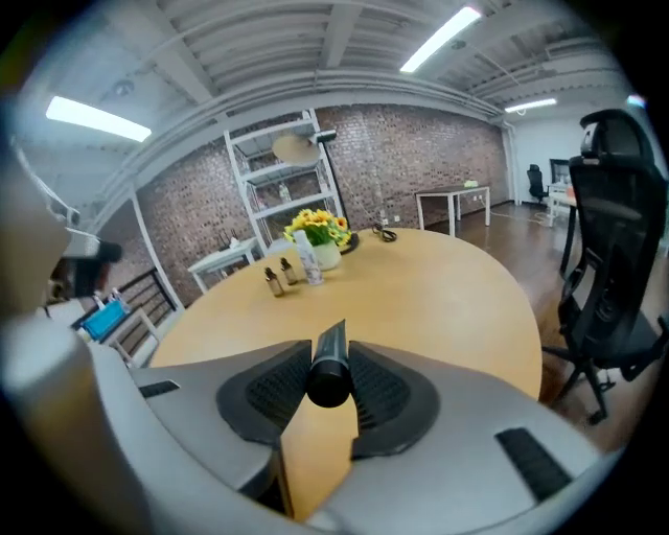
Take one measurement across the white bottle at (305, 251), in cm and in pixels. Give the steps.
Real size ~ 14.0 cm
Endpoints: (299, 231), (316, 284)
Size in pixels = sqrt((316 - 299)**2 + (284 - 231)**2) = 56 px
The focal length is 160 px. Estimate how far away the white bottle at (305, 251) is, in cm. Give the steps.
Distance = focal length * real size / size in pixels = 160 * 14.0 / 56 = 40.0 cm
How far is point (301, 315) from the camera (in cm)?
31.4
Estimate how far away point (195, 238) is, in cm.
208.2
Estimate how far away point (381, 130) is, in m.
2.063
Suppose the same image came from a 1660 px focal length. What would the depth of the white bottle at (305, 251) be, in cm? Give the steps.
Distance = focal length * real size / size in pixels = 1660 * 14.0 / 56 = 415.0 cm
